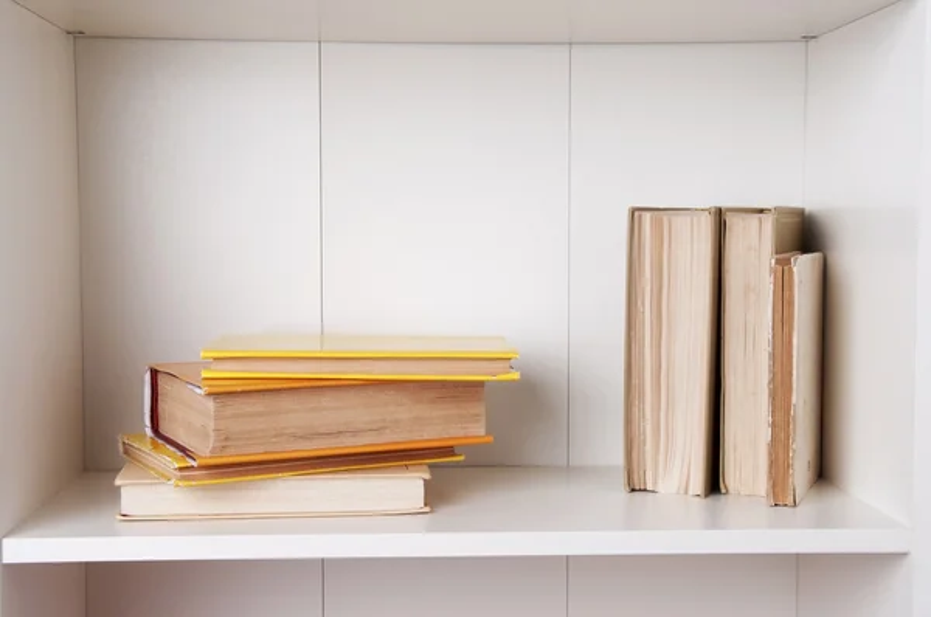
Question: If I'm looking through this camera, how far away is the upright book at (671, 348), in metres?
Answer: 1.207 metres.

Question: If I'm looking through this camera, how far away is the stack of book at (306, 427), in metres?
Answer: 1.153 metres.

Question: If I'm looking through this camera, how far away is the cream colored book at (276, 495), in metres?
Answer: 1.155 metres.

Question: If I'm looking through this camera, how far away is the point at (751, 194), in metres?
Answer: 1.336 metres.

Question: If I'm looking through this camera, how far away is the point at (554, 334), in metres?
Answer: 1.338 metres.

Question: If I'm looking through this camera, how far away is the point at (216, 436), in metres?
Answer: 1.131 metres.

